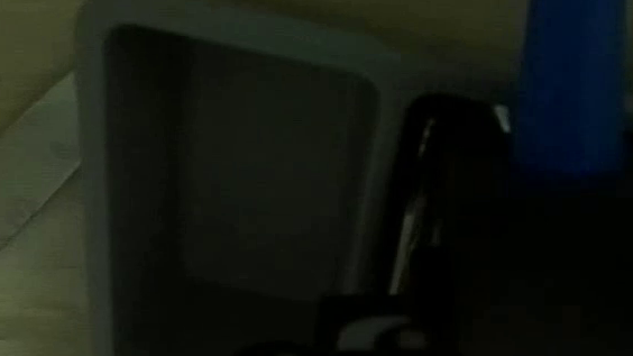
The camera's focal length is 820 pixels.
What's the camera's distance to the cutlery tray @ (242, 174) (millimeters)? 244 mm.
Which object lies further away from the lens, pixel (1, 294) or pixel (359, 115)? Pixel (1, 294).
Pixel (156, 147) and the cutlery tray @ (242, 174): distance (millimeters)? 30 mm.
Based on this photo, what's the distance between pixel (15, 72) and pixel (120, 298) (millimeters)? 71 mm.
